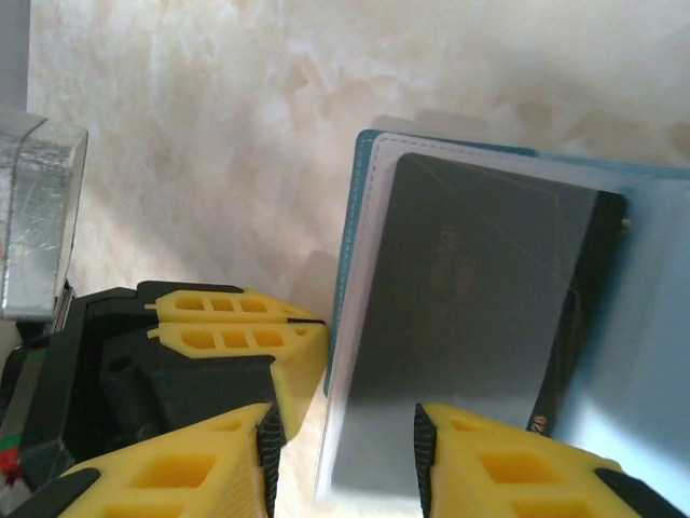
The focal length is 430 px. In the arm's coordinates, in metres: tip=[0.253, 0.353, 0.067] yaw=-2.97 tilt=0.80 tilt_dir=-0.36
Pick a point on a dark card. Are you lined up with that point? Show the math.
Dark card: pixel (474, 325)
Spot straight below the gripper: (404, 394)
Gap right in the picture ≈ 0.014 m
Gap up in the picture ≈ 0.019 m
Picture right, in the arm's axes = (cos(yaw), sin(yaw)) = (cos(-2.97), sin(-2.97)) = (-0.985, -0.171)
Picture up, in the arm's axes = (-sin(yaw), cos(yaw)) = (0.171, -0.985)
Move = gap right * picture right + gap up * picture up = 0.014 * (-0.985, -0.171) + 0.019 * (0.171, -0.985) = (-0.011, -0.021) m
Goal = tip + move = (0.253, 0.353) + (-0.011, -0.021) = (0.242, 0.332) m
Length of the move = sqrt((-0.011)^2 + (-0.021)^2) = 0.024 m
Lined up (within 0.02 m)? 0.024 >= 0.02, so no
